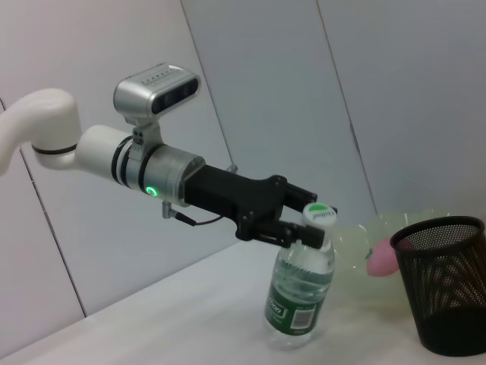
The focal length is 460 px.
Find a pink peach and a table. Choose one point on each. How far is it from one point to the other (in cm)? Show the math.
Pink peach: at (381, 259), depth ≈ 56.2 cm
Table: at (247, 321), depth ≈ 62.9 cm
Offset in the image plane ≈ 18.9 cm
Depth offset = 62.9 - 56.2 = 6.7 cm
Total distance = √(offset in the image plane² + depth offset²) = √(18.9² + 6.7²) = 20.1 cm
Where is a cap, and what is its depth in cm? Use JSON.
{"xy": [320, 215], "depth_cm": 43.9}
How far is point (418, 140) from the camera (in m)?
0.632
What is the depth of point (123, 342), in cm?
69.4
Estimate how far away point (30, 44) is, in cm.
86.2
